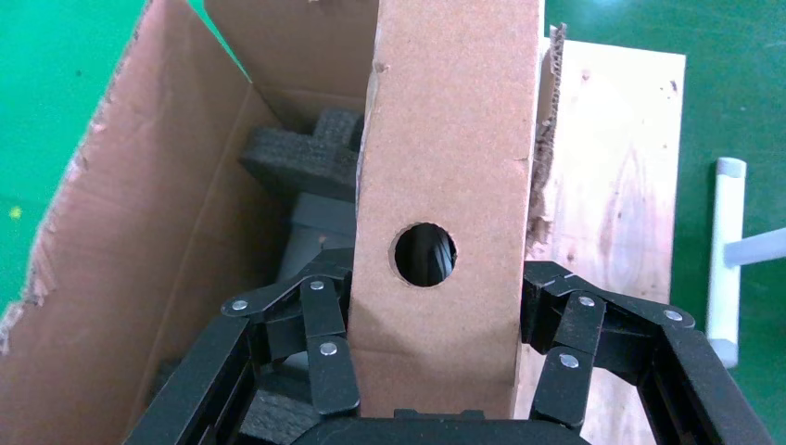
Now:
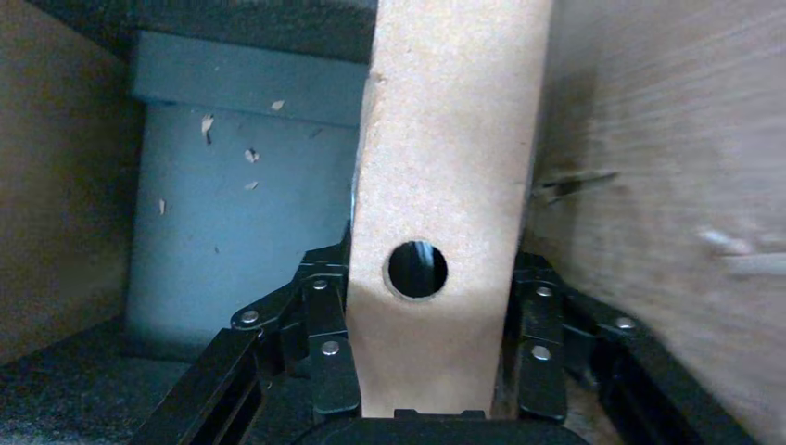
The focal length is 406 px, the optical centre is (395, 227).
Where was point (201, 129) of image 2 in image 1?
[319, 241]
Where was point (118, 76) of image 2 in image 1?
[279, 210]
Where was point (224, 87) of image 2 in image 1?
[337, 221]
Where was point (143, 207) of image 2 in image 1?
[280, 280]
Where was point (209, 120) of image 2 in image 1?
[323, 237]
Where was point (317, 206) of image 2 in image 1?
hidden
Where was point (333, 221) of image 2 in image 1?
hidden
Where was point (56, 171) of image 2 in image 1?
[244, 257]
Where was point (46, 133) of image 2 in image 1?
[246, 237]
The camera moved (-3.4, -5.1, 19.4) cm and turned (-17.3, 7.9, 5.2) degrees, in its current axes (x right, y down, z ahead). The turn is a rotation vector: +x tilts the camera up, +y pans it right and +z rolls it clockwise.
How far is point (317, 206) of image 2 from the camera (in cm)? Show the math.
In image 1: hidden, so can't triangulate
Depth ≈ 27.6 cm
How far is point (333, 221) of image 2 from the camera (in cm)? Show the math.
In image 1: hidden, so can't triangulate
Depth ≈ 27.8 cm
